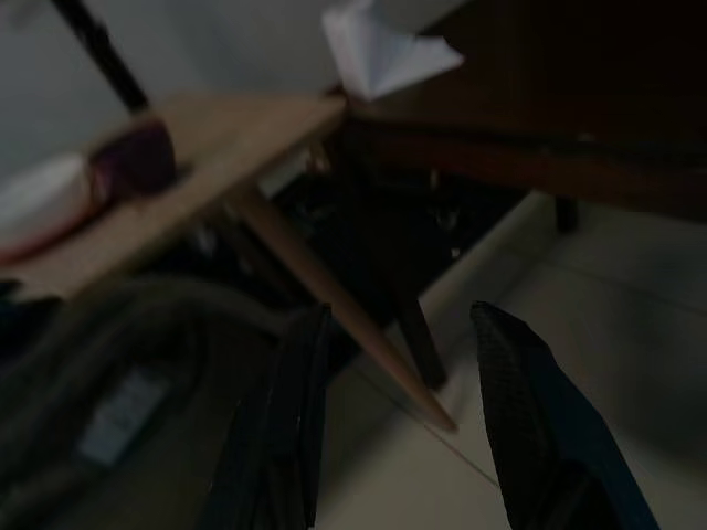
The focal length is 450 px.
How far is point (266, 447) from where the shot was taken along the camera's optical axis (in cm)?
6.6

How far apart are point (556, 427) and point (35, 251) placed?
0.55m

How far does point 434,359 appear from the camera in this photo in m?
0.93

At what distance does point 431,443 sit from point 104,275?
27.11 inches

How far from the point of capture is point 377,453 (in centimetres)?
89.1

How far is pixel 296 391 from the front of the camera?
7.5cm

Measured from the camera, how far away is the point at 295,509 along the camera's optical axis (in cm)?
7.0

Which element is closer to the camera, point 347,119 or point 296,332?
point 296,332

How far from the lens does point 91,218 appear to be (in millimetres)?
500

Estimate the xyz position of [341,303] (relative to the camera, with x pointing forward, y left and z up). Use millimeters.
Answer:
(655, 17, -63)

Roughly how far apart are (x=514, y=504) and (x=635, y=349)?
98.2cm

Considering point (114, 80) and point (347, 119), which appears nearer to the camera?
point (347, 119)

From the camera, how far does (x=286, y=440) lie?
0.07 m

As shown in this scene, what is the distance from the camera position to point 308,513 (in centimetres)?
7.7

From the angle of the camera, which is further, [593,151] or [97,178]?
[97,178]

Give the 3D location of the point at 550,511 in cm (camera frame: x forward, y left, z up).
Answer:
(6.8, -3.0, -3.9)
